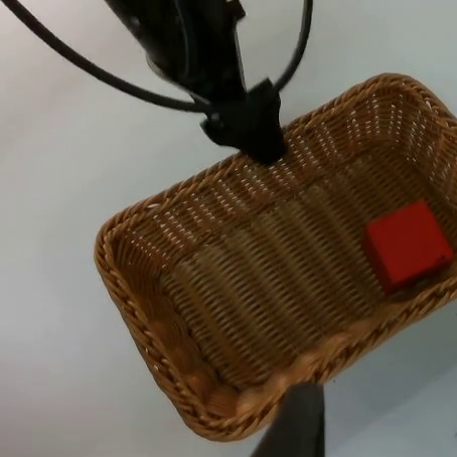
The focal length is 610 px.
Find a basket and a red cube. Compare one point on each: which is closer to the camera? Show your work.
Basket: at (245, 291), depth ≈ 48.9 cm
Red cube: at (408, 247), depth ≈ 44.3 cm
Comparison: 44.3 < 48.9
Answer: red cube
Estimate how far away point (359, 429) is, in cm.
45.7
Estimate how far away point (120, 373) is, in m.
0.480
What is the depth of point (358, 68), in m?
0.591
